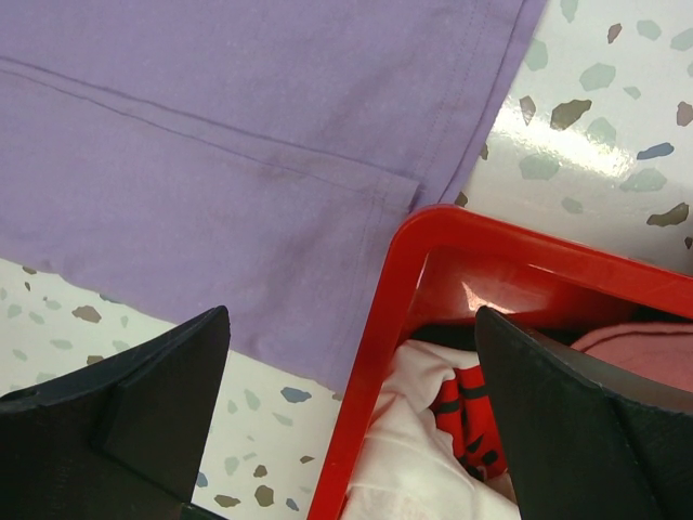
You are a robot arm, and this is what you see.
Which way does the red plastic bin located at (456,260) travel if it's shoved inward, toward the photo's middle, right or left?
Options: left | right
left
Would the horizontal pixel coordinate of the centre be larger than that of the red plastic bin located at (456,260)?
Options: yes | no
no
